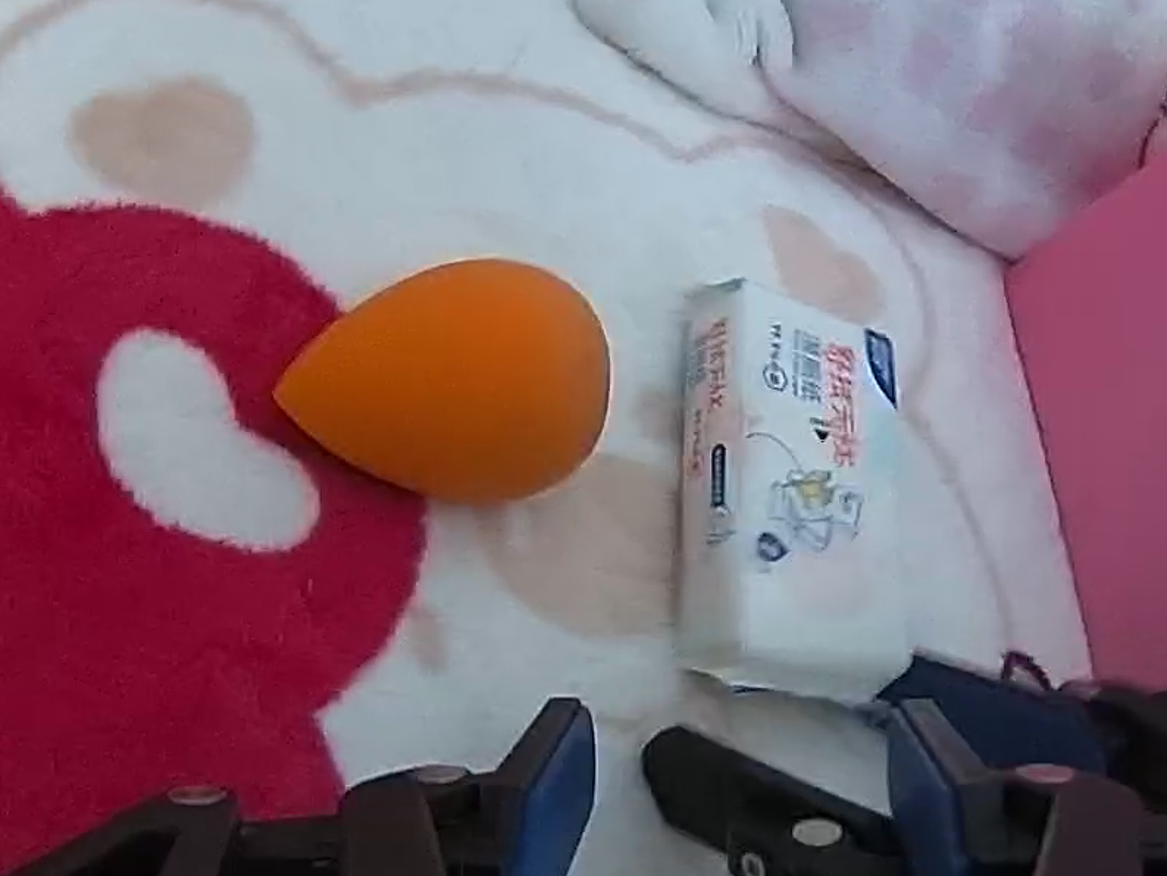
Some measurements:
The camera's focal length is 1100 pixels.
If columns are counted from the image's left edge, is the orange teardrop sponge's column number minus the white tissue pack's negative or positive?
Negative.
After rotating the picture half a turn, is the white tissue pack on the left or right of the orange teardrop sponge?
Left.
